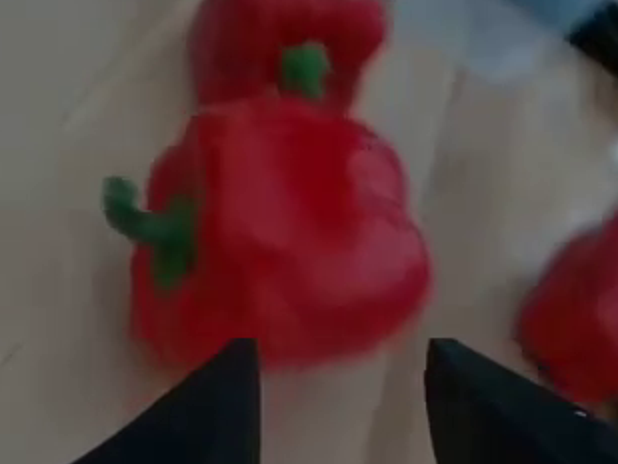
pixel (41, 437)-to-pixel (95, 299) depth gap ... 2.9 cm
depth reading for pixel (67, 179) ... 20.8 cm
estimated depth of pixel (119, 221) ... 16.3 cm
